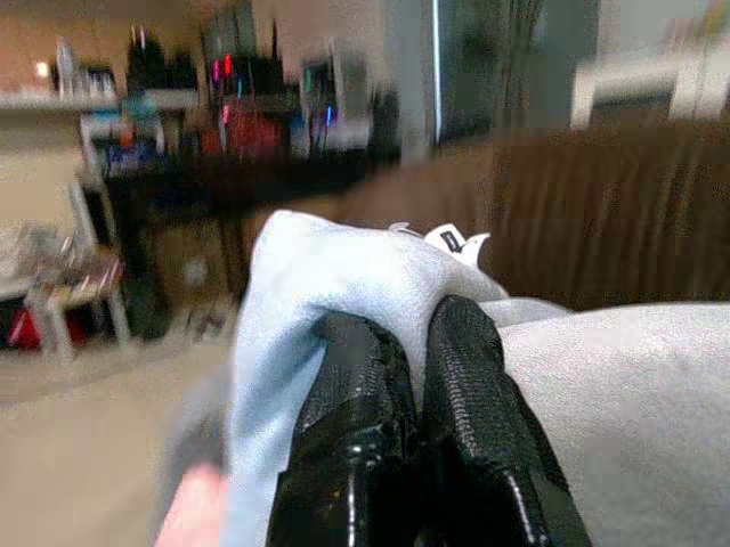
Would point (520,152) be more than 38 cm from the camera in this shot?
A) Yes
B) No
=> A
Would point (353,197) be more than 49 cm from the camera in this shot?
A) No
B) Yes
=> B
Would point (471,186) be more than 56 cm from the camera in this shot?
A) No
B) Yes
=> B
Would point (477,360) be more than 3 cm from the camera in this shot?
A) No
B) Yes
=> B
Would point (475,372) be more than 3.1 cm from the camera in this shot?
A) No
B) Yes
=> B
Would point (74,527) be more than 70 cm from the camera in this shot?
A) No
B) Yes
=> B
